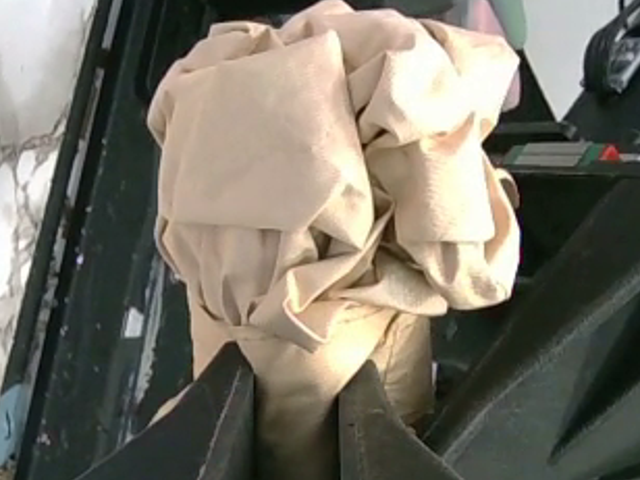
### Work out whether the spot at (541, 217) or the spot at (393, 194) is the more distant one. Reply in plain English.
Between the spot at (393, 194) and the spot at (541, 217), the one that lies farther from the camera is the spot at (541, 217).

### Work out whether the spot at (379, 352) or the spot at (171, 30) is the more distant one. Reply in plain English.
Between the spot at (171, 30) and the spot at (379, 352), the one that lies farther from the camera is the spot at (171, 30).

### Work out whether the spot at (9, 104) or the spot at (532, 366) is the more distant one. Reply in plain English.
Between the spot at (532, 366) and the spot at (9, 104), the one that lies farther from the camera is the spot at (9, 104).

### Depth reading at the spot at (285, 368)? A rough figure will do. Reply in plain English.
From where the picture was taken, the spot at (285, 368) is about 12 centimetres away.

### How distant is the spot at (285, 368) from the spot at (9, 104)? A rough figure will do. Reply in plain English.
The spot at (9, 104) and the spot at (285, 368) sit about 29 centimetres from each other.

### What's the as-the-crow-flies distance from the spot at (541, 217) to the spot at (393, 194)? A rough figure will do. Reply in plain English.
The segment joining the spot at (541, 217) and the spot at (393, 194) has a length of 8 centimetres.

